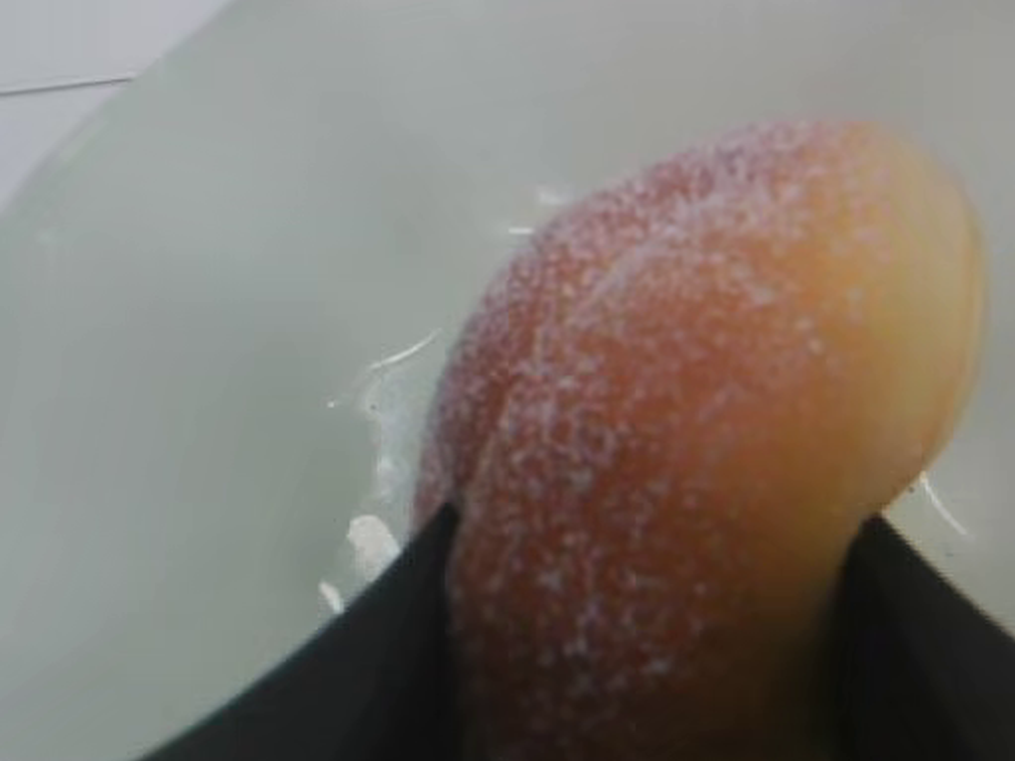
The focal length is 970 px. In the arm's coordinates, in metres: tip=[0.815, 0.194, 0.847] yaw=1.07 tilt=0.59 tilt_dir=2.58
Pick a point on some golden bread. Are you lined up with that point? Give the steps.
Golden bread: pixel (696, 463)
Where the gripper would land: (656, 569)
Error right in the picture ≈ 0.002 m
Error up in the picture ≈ 0.010 m
Picture right, in the arm's axes = (cos(yaw), sin(yaw)) = (cos(1.07), sin(1.07)) = (0.480, 0.877)
Picture up, in the arm's axes = (-sin(yaw), cos(yaw)) = (-0.877, 0.480)
Move = error right * picture right + error up * picture up = 0.002 * (0.480, 0.877) + 0.010 * (-0.877, 0.480) = (-0.008, 0.007) m
Goal = tip + move = (0.815, 0.194) + (-0.008, 0.007) = (0.807, 0.201) m
Length of the move = sqrt((-0.008)^2 + 0.007^2) = 0.011 m
Lined up (within 0.02 m)? 0.011 < 0.02, so yes
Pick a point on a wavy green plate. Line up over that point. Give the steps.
Wavy green plate: pixel (199, 265)
Where the gripper would land: (656, 569)
Error right in the picture ≈ -0.076 m
Error up in the picture ≈ 0.049 m
Picture right, in the arm's axes = (cos(yaw), sin(yaw)) = (cos(1.07), sin(1.07)) = (0.480, 0.877)
Picture up, in the arm's axes = (-sin(yaw), cos(yaw)) = (-0.877, 0.480)
Move = error right * picture right + error up * picture up = -0.076 * (0.480, 0.877) + 0.049 * (-0.877, 0.480) = (-0.079, -0.043) m
Goal = tip + move = (0.815, 0.194) + (-0.079, -0.043) = (0.736, 0.151) m
Length of the move = sqrt((-0.079)^2 + (-0.043)^2) = 0.090 m
Lined up before moving (within 0.02 m)? 0.090 >= 0.02, so no
